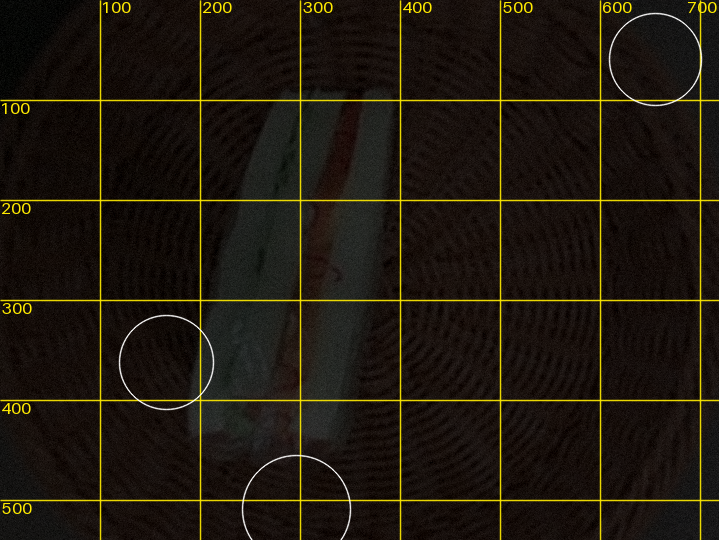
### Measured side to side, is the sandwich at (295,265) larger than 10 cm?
nope

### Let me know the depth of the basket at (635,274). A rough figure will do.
Close to 43 cm.

